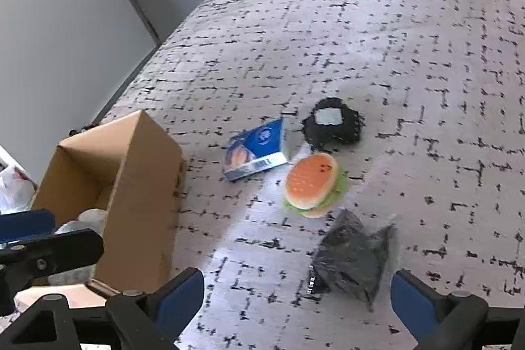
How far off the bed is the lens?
0.264 m.
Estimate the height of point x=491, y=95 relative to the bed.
0.000 m.
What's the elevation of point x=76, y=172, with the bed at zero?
0.046 m.
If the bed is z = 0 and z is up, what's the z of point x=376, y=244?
0.036 m.
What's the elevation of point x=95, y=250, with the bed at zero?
0.154 m.
